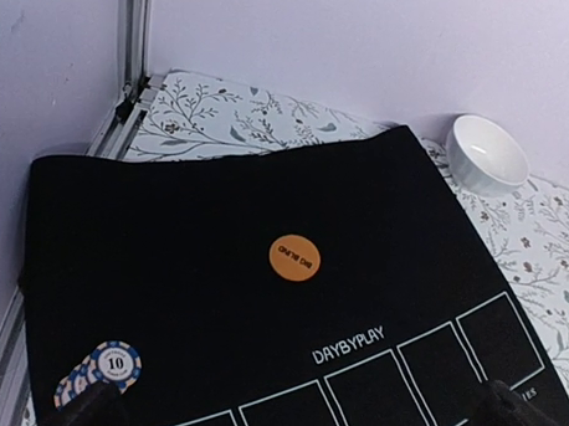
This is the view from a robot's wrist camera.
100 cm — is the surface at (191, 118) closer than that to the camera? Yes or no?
Yes.
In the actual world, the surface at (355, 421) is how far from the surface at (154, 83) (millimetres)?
Around 445 mm.
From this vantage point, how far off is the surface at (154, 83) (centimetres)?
That's 50.5 cm.
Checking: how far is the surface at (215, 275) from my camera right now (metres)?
Around 0.367 m.
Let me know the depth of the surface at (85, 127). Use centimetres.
Approximately 43.7 cm.
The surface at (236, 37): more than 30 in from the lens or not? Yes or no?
No.
